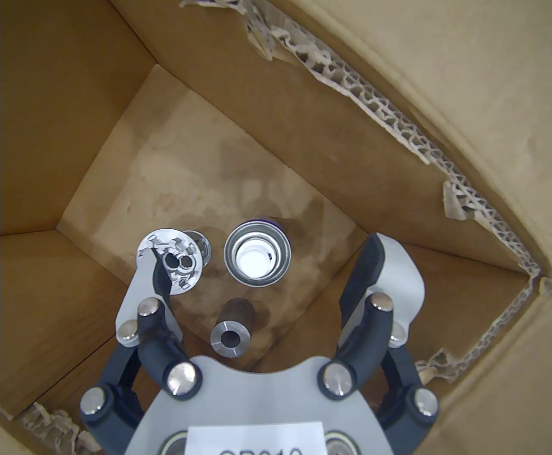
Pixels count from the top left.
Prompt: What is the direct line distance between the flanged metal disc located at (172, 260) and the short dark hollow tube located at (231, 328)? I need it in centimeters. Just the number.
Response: 8.0

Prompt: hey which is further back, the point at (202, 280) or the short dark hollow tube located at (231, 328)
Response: point at (202, 280)

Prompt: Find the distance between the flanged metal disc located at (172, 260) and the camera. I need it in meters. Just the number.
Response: 0.182

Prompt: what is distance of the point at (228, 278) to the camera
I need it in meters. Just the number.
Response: 0.237

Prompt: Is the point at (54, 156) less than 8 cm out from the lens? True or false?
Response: false

